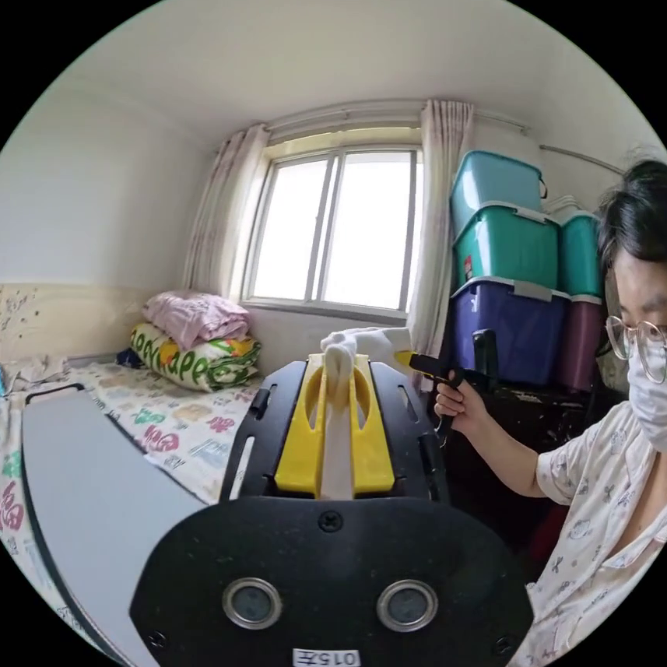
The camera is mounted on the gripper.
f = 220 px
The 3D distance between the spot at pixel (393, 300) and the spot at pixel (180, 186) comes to 3.01 m.
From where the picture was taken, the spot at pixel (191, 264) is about 2.33 m away.
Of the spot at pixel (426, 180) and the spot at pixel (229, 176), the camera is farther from the spot at pixel (229, 176).
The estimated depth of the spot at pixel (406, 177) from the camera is 1.93 m.
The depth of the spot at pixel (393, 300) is 2.06 m.
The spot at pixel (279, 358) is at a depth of 2.09 m.
